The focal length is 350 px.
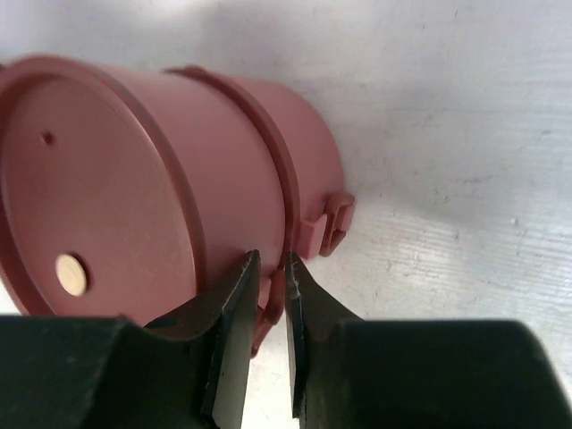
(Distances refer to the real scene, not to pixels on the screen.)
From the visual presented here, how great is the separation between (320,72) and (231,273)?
160 millimetres

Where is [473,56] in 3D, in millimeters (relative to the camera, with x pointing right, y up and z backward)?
(98, 85, -181)

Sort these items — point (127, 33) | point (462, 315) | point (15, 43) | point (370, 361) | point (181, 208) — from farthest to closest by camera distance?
point (15, 43) > point (127, 33) > point (462, 315) > point (181, 208) > point (370, 361)

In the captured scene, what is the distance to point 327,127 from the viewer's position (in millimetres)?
224

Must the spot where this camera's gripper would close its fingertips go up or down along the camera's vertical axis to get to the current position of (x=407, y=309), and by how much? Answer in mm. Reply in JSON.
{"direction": "down", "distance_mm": 43}

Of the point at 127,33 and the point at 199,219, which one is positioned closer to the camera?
the point at 199,219

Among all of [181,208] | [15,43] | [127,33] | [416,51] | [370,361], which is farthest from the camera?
[15,43]

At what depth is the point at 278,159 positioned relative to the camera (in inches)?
6.65

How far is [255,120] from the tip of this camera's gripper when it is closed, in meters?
0.07

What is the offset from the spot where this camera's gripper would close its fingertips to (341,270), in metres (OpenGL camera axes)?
(0.046, -0.019, -0.099)

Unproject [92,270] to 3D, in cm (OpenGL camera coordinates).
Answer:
(-8.9, -2.3, -15.9)

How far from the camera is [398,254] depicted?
226 mm

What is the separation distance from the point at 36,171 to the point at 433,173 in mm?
206

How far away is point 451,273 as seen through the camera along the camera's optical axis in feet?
0.69

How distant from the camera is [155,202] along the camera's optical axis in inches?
4.98

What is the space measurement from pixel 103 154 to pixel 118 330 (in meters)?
0.12

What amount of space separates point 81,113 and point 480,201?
0.656 feet

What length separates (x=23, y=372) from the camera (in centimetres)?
3.1

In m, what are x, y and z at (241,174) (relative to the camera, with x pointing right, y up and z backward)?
(-0.019, 0.019, -0.146)

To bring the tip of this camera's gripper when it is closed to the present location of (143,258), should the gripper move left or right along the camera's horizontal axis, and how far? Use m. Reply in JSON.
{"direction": "left", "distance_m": 0.051}

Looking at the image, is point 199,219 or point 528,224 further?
point 528,224

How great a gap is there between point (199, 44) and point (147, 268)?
0.20m

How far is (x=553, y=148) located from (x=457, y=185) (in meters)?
0.05

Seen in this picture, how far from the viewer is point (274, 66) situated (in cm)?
23.7

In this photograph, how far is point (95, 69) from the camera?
0.397 ft

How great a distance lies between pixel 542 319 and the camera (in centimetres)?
19.3

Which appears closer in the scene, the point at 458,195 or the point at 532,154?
the point at 532,154
